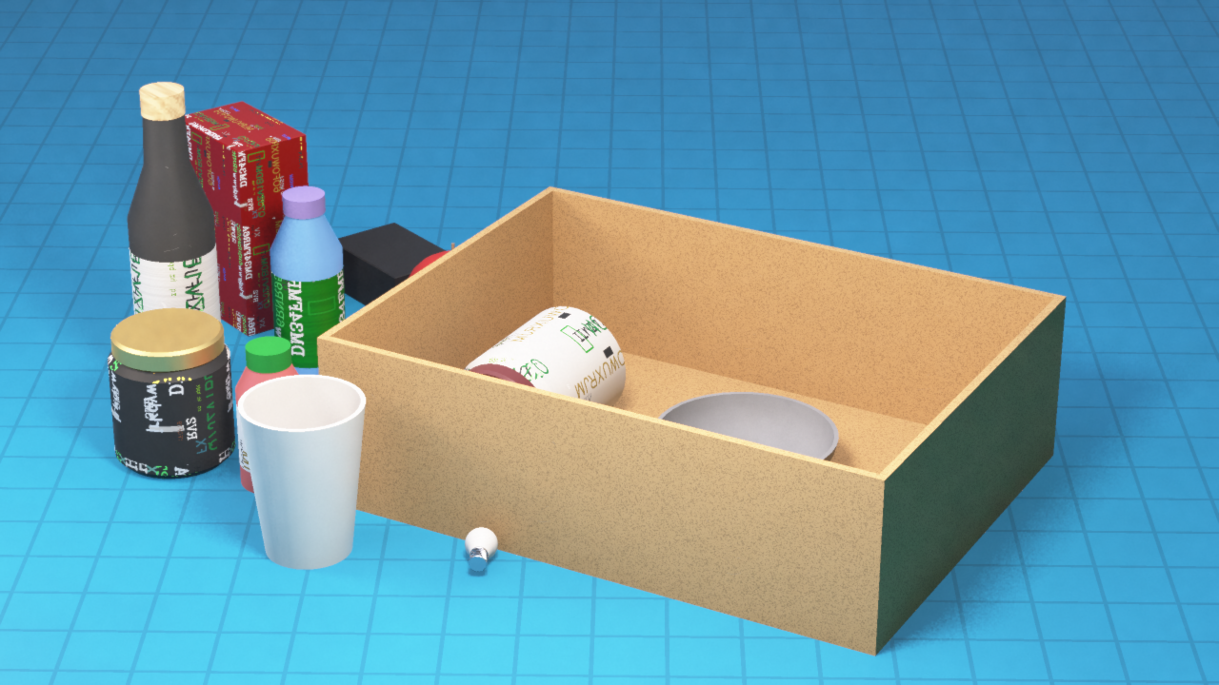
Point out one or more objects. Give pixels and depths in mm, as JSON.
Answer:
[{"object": "jar", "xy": [170, 393], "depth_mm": 1825}, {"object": "bulb", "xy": [480, 547], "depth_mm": 1743}]

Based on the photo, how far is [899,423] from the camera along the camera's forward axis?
1.930 metres

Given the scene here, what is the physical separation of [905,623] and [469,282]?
0.427 meters

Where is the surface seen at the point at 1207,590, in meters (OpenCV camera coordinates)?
(0.376, 0.156, 1.729)

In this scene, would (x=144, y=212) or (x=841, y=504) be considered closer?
(x=841, y=504)

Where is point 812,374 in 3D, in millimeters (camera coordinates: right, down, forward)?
(145, 23, 1960)

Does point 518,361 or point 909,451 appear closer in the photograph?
point 909,451

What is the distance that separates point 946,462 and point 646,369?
364mm

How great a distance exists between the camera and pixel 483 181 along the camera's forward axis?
234.9cm

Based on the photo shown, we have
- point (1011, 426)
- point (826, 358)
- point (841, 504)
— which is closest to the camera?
point (841, 504)

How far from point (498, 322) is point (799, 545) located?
40.4cm

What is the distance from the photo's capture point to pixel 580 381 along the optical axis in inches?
73.04

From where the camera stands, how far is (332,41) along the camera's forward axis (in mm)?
2678

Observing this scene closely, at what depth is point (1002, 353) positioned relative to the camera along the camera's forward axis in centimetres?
176.3

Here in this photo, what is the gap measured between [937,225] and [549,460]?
64.3cm

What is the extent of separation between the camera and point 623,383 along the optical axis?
6.255 ft

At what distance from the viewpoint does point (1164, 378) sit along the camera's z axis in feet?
6.578

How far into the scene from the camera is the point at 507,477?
1746mm
